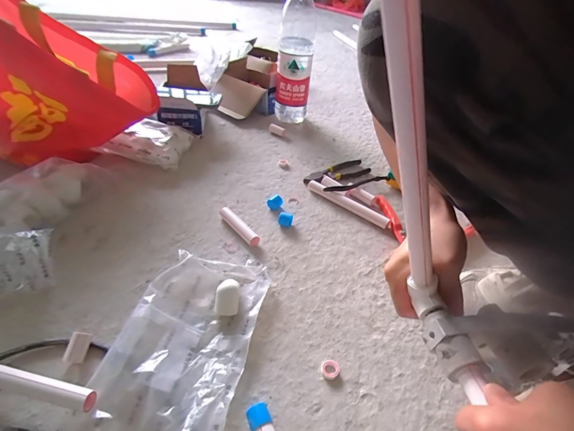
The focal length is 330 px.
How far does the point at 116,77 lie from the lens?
67.3 centimetres

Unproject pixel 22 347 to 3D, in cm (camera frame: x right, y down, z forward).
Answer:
(-30.3, 15.1, 38.5)

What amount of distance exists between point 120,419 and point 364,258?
0.383m

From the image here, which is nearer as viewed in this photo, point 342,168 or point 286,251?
point 286,251

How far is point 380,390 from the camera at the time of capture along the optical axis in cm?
37.1

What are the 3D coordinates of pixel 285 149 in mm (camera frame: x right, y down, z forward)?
(-2, -159, 794)

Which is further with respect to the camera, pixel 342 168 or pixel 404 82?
pixel 342 168

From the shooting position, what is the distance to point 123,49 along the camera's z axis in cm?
126.4

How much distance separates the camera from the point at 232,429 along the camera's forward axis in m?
0.337

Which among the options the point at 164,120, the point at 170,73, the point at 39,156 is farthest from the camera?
the point at 170,73

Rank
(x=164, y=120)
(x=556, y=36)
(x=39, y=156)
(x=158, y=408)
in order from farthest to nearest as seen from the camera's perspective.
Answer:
(x=164, y=120)
(x=39, y=156)
(x=158, y=408)
(x=556, y=36)

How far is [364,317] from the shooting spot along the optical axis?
447 millimetres

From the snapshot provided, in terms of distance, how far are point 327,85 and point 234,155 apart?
0.599 meters

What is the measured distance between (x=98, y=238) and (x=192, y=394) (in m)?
0.310

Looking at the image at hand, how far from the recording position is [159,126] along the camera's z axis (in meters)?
0.714

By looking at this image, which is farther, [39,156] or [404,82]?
[39,156]

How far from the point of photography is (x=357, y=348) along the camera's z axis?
412 millimetres

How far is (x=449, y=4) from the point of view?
0.201 m

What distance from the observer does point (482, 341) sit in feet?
1.017

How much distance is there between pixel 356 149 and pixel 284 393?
611mm

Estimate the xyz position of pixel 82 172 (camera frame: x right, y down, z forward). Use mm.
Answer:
(-368, -78, 609)

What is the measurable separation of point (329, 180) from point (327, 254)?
20.3cm

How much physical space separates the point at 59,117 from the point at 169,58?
2.479 ft
